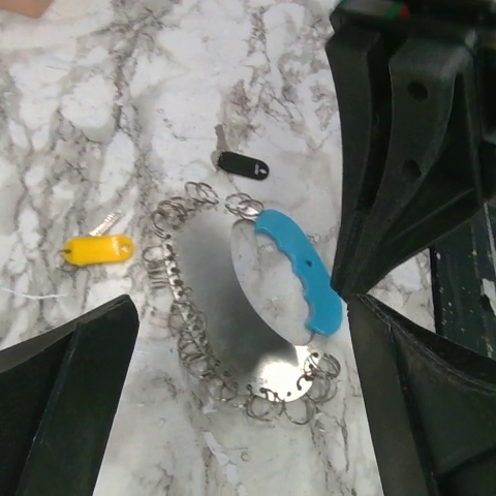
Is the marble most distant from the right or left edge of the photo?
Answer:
Right
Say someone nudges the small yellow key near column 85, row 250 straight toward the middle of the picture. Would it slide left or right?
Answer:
Right
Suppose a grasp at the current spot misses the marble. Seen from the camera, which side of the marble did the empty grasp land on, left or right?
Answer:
Right
